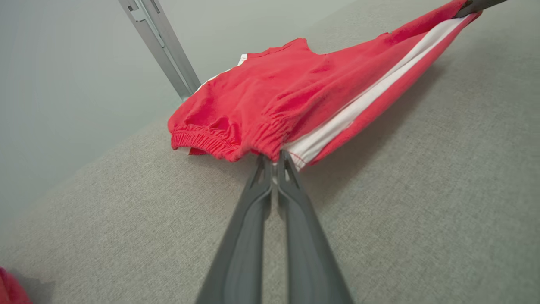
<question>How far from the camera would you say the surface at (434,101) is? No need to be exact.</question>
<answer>It's about 22 centimetres away.</answer>
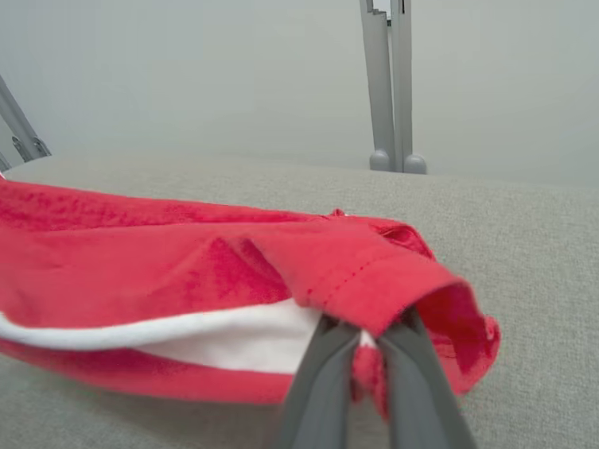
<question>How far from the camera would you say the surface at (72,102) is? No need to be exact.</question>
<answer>It's about 104 centimetres away.</answer>
